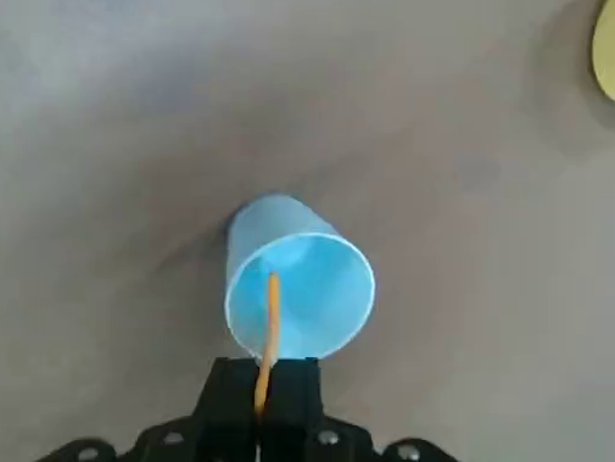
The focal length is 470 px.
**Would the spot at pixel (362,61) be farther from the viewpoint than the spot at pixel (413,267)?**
No

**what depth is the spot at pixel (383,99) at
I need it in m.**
0.301 meters

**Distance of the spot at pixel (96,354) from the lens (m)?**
0.299 meters

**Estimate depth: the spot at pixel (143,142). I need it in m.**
0.266 meters

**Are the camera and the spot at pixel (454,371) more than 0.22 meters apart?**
Yes

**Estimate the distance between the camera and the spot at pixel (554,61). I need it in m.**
0.329 meters

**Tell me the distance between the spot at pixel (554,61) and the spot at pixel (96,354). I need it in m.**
0.366 meters

